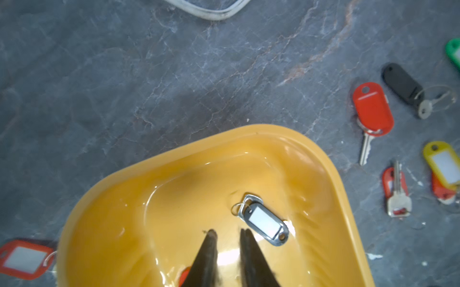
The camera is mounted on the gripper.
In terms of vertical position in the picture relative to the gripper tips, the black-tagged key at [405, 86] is further up.
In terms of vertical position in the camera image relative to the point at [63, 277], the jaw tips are further up.
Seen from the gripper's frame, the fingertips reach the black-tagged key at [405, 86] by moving 17.7 cm to the right, 6.4 cm up and 10.6 cm forward.
